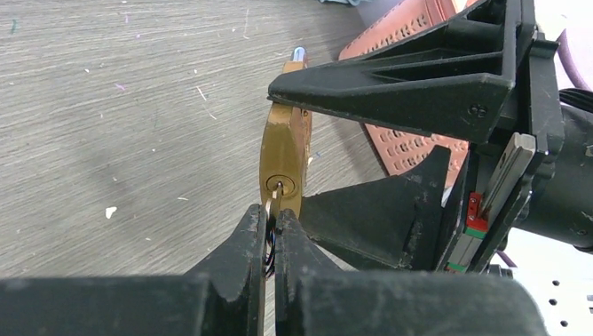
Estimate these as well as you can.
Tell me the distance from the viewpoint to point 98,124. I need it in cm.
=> 30.8 cm.
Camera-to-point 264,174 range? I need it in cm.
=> 14.7 cm.
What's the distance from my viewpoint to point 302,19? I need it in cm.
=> 54.1 cm.
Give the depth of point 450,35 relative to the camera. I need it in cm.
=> 15.6 cm.
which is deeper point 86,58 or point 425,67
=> Point 86,58.
